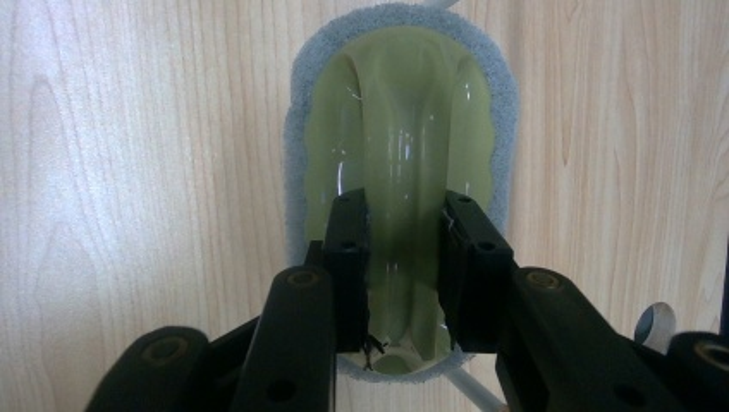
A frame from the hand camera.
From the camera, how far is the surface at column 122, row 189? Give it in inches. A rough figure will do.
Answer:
6 in.
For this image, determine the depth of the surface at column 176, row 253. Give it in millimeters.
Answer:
175 mm.
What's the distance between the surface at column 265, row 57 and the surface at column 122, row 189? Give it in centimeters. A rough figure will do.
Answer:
9 cm.
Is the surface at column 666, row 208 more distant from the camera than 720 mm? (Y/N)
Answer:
N.
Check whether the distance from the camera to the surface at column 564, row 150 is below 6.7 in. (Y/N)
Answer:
N.
